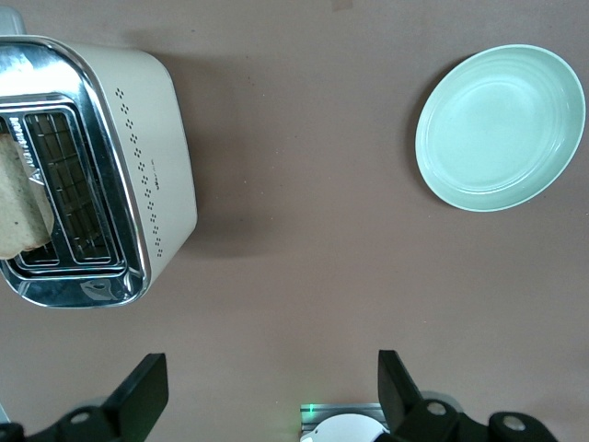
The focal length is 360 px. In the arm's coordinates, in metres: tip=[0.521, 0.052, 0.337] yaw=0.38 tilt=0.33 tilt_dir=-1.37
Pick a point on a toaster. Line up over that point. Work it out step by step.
Toaster: pixel (90, 112)
Going straight down, the gripper lands at: (304, 167)
Gap right in the picture ~ -0.166 m
Gap up in the picture ~ 0.095 m
Picture right, in the arm's axes = (cos(yaw), sin(yaw)) = (cos(0.38), sin(0.38)) = (0.929, 0.371)
Picture up, in the arm's axes = (-sin(yaw), cos(yaw)) = (-0.371, 0.929)
Move = gap right * picture right + gap up * picture up = -0.166 * (0.929, 0.371) + 0.095 * (-0.371, 0.929) = (-0.189, 0.027) m
Target = tip + move = (0.521, 0.052) + (-0.189, 0.027) = (0.332, 0.079) m
Distance to move = sqrt((-0.189)**2 + 0.027**2) = 0.191 m
Lined up before the move (within 0.02 m)? 0.191 >= 0.02, so no
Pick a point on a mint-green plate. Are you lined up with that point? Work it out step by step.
Mint-green plate: pixel (502, 122)
Going straight down, the gripper lands at: (304, 167)
Gap right in the picture ~ 0.250 m
Gap up in the picture ~ 0.059 m
Picture right, in the arm's axes = (cos(yaw), sin(yaw)) = (cos(0.38), sin(0.38)) = (0.929, 0.371)
Picture up, in the arm's axes = (-sin(yaw), cos(yaw)) = (-0.371, 0.929)
Move = gap right * picture right + gap up * picture up = 0.250 * (0.929, 0.371) + 0.059 * (-0.371, 0.929) = (0.210, 0.148) m
Target = tip + move = (0.521, 0.052) + (0.210, 0.148) = (0.731, 0.200) m
Distance to move = sqrt(0.210**2 + 0.148**2) = 0.257 m
Lined up (within 0.02 m)? 0.257 >= 0.02, so no
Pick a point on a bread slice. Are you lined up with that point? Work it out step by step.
Bread slice: pixel (25, 207)
Going straight down, the gripper lands at: (304, 167)
Gap right in the picture ~ -0.248 m
Gap up in the picture ~ 0.013 m, after correcting for the viewing angle (in raw pixels, the point is below the landing spot)
Picture right, in the arm's axes = (cos(yaw), sin(yaw)) = (cos(0.38), sin(0.38)) = (0.929, 0.371)
Picture up, in the arm's axes = (-sin(yaw), cos(yaw)) = (-0.371, 0.929)
Move = gap right * picture right + gap up * picture up = -0.248 * (0.929, 0.371) + 0.013 * (-0.371, 0.929) = (-0.235, -0.080) m
Target = tip + move = (0.521, 0.052) + (-0.235, -0.080) = (0.286, -0.028) m
Distance to move = sqrt((-0.235)**2 + (-0.080)**2) = 0.248 m
Lined up (within 0.02 m)? 0.248 >= 0.02, so no
